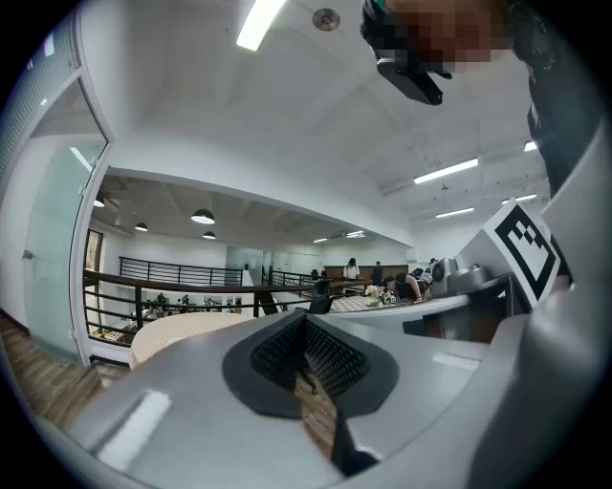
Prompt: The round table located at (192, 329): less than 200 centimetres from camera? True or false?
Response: True.

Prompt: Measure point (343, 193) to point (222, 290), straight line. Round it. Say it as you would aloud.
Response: Two hundred ninety-seven centimetres.

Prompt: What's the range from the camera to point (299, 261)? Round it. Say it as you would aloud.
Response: Eight hundred seventy-nine centimetres.

